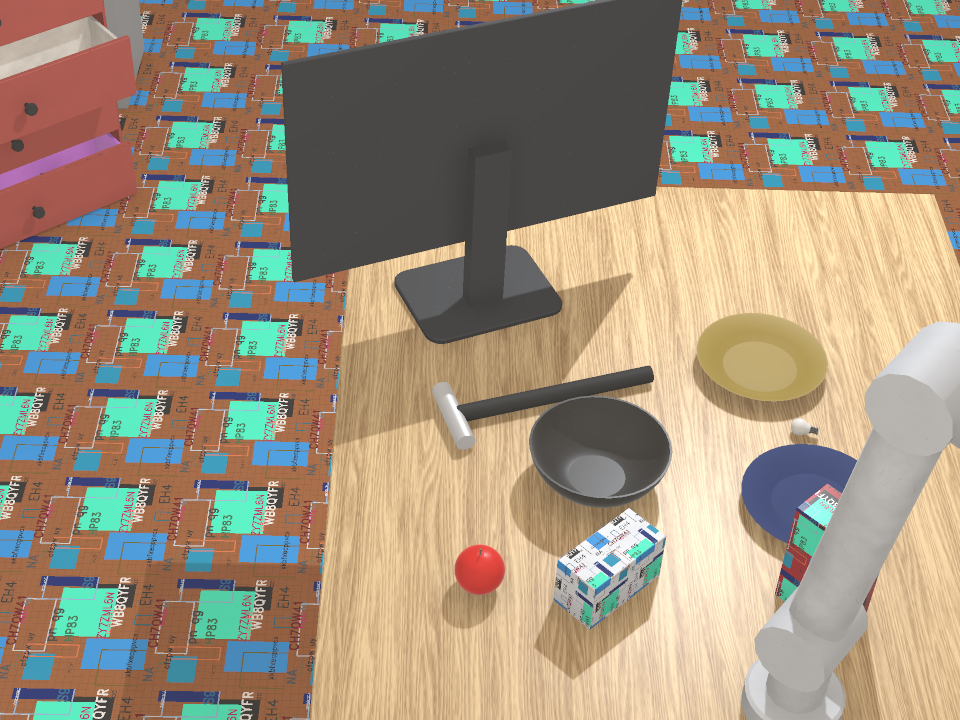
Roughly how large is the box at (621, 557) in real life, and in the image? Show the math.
True size ≈ 15.2 cm
Edges: (560, 605), (657, 529)
Size in pixels = √((657 − 560)² + (605 − 529)²) = 123 px
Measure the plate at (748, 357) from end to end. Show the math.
True size ≈ 18.8 cm
Edges: (697, 357), (826, 357)
Size in pixels = 826 − 697 = 129 px
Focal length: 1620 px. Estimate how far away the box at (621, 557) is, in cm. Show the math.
Depth = focal length × true size / size in pixels = 1620 × 15.2 / 123 = 200.2 cm
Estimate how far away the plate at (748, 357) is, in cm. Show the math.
Depth = focal length × true size / size in pixels = 1620 × 18.8 / 129 = 236.1 cm
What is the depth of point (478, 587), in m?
1.991
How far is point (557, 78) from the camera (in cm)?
223.4
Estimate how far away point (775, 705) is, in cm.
187.6
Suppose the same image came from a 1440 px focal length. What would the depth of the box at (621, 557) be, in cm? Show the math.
Depth = focal length × true size / size in pixels = 1440 × 15.2 / 123 = 178.0 cm
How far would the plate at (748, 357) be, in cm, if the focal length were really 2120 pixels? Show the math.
Depth = focal length × true size / size in pixels = 2120 × 18.8 / 129 = 309.0 cm
